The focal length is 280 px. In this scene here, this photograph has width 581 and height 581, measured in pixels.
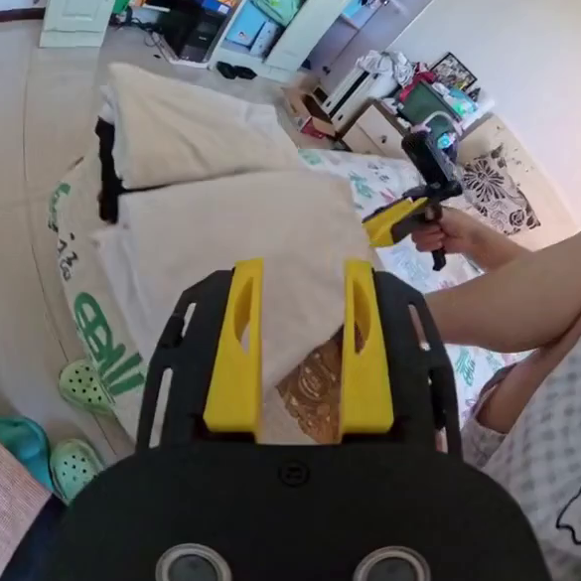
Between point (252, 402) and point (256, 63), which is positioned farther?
point (256, 63)

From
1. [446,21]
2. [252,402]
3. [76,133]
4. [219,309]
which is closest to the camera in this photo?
[252,402]

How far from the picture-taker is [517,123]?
159.0cm

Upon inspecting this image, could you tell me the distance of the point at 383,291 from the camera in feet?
0.328

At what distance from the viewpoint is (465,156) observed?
184.3cm

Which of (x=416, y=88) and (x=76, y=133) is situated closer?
(x=76, y=133)

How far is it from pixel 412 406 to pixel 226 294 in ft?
0.231

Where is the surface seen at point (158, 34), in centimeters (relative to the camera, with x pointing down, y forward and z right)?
(-190.0, 139.4, -105.3)

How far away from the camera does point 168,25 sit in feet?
4.396

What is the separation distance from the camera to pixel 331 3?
1465 millimetres

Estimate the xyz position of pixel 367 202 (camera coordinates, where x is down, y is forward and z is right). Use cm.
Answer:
(-27.0, 81.2, 24.1)

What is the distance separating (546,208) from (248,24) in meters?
2.976

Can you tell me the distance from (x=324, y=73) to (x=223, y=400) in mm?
3241

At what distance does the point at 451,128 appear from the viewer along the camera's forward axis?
65.95 inches

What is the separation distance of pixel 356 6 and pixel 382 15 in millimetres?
280

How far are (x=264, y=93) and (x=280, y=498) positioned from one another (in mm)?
2472

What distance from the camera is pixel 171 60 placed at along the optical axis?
139.8 centimetres

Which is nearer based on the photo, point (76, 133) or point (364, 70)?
point (76, 133)

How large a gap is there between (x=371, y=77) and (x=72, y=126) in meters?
2.053

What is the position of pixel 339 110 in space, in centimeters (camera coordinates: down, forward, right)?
(-147.9, 197.5, 40.2)

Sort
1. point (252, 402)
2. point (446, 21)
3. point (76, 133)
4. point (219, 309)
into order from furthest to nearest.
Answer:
point (446, 21), point (76, 133), point (219, 309), point (252, 402)

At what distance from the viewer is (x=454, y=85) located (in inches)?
65.97

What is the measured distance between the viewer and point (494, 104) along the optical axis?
1.637 meters
